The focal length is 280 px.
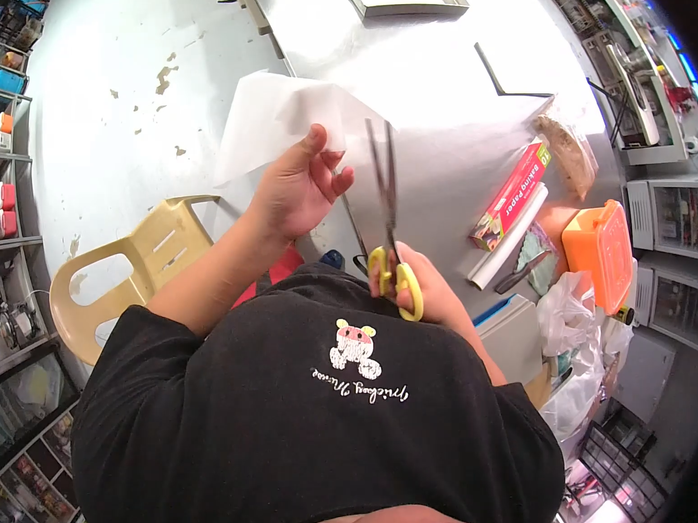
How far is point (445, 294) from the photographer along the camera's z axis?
30.1 centimetres

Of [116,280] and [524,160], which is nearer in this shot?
[524,160]

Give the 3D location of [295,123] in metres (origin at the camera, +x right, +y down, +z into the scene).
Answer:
(-0.045, -0.125, 0.224)

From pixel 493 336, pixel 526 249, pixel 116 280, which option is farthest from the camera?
pixel 116 280

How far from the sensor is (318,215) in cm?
26.5

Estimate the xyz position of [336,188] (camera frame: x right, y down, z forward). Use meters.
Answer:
(-0.011, -0.072, 0.271)

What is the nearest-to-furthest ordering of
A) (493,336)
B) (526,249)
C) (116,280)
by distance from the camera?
(493,336) < (526,249) < (116,280)

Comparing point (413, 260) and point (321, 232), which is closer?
point (413, 260)

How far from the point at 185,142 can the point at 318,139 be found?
1393 millimetres

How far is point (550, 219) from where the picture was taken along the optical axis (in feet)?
1.918

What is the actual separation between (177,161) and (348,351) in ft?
4.845

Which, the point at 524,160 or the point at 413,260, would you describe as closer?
the point at 413,260

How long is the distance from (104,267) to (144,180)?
0.596 m

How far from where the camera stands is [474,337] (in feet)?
1.019

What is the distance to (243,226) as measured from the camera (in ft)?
0.823

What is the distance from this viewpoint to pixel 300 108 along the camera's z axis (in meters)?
0.216

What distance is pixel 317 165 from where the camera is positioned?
10.24 inches

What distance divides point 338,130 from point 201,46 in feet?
5.803

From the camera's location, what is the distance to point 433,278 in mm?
294

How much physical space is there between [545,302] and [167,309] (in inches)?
29.80

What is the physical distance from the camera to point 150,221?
0.799m

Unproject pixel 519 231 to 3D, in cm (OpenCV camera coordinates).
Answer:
(38.1, -6.7, 52.9)

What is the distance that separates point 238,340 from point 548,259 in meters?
0.717
